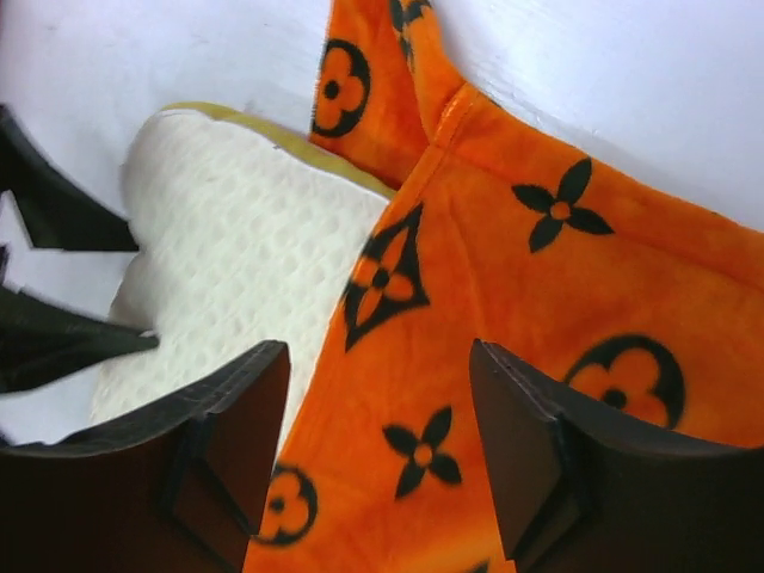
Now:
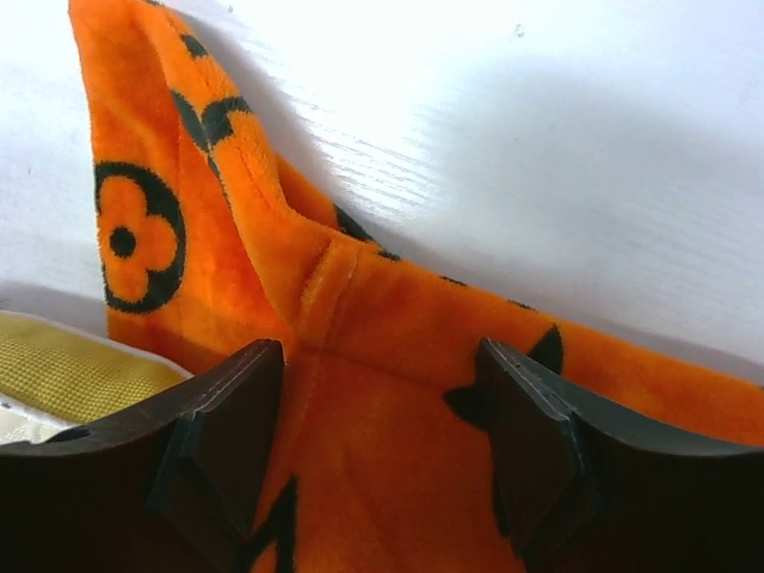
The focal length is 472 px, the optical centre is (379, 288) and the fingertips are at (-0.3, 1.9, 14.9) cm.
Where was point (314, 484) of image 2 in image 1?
[432, 209]
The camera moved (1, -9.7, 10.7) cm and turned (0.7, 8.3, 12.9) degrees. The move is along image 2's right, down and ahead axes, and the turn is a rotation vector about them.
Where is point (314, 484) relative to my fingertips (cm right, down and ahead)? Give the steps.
Same point in image 1: (432, 209)
Lens distortion: small
Without the rotation = (432, 209) rotated by (-0.7, -8.3, -12.9) degrees = (346, 213)
Disparity in y = 213 − 484 = -271 px
Pixels from centre = 213 − 288 = -75 px
Depth = (focal length × move down − pixels from centre × move ahead) / disparity = (472 × (-9.7) − (-75) × 10.7) / (-271) = (-4578.4 − (-802.5)) / (-271) = -3775.9 / (-271) = 13.9 cm
Right of the camera = (x − centre x) × depth / focal length = (314 − 379) × 13.9 / 472 = -1.9 cm
Down from the camera = (y − centre y) × depth / focal length = (484 − 288) × 13.9 / 472 = 5.8 cm
From the fingertips = (right, down, depth) − fingertips = (-1.9, 5.8, 13.9) − (-0.3, 1.9, 14.9) = (-1.6, 3.9, -1.0) cm
Is that point where the fingertips would close? maybe
